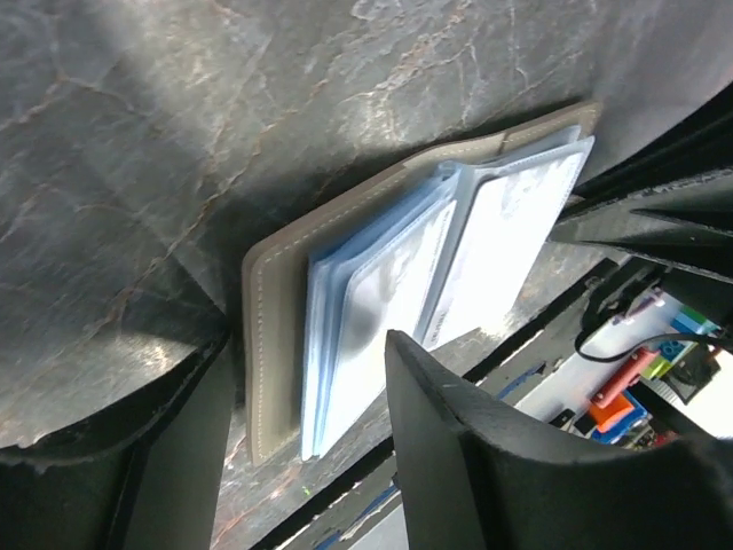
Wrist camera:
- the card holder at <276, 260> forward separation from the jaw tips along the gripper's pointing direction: 0.006 metres
